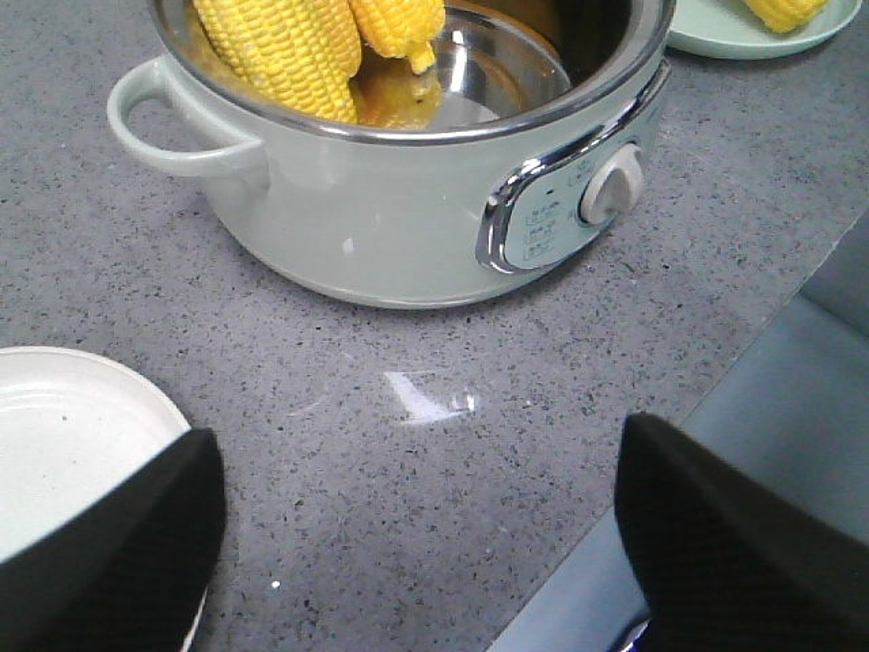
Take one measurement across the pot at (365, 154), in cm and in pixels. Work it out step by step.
Physical size ≈ 21.8 cm
Opposite edges: (131, 154), (648, 154)
Size in pixels = 648 - 131 = 517 px
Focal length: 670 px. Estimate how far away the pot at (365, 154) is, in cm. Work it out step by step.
Depth = focal length × physical size / size in pixels = 670 × 21.8 / 517 = 28.3 cm
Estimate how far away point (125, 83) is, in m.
0.281
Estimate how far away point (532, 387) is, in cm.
34.3
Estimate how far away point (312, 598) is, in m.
0.289
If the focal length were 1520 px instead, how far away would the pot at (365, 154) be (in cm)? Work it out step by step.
Depth = focal length × physical size / size in pixels = 1520 × 21.8 / 517 = 64.1 cm
